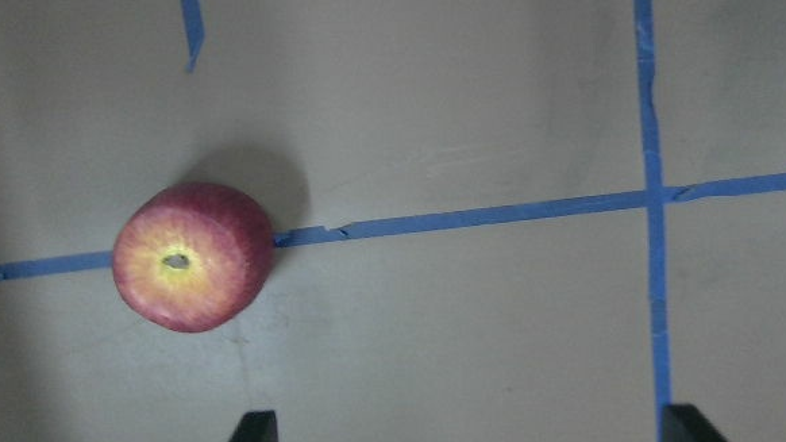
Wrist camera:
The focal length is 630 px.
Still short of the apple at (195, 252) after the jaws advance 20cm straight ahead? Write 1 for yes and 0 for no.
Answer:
0
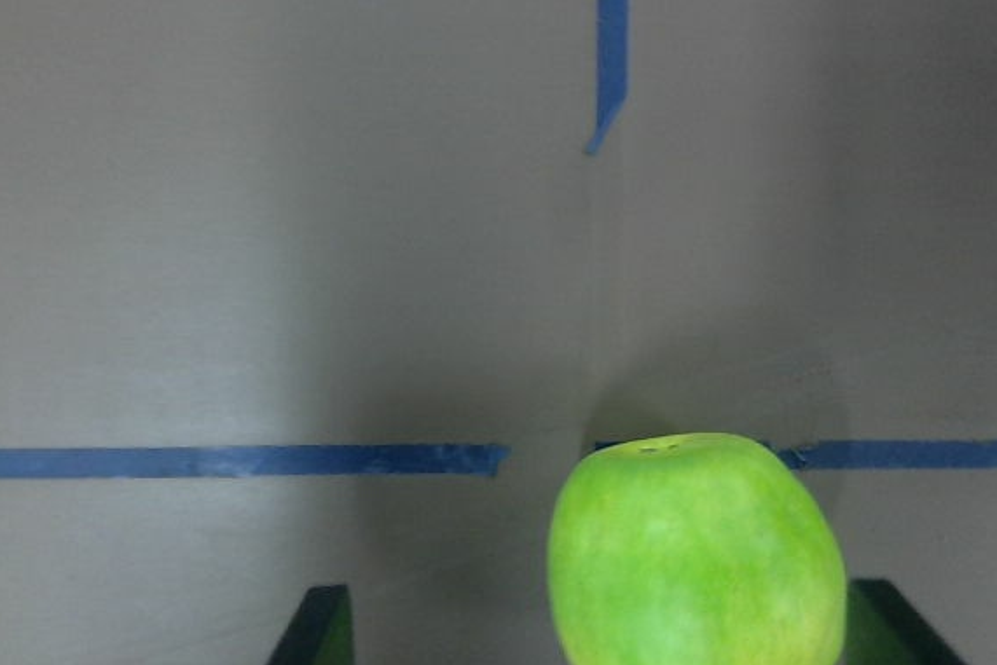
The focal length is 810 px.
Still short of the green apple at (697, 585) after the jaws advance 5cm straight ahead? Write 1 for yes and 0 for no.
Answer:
0
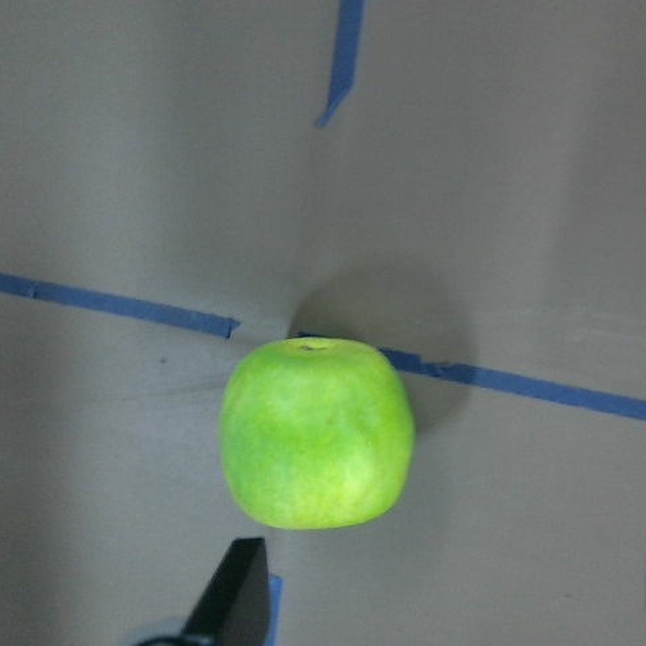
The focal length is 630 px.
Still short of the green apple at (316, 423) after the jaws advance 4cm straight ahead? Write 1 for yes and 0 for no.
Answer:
1
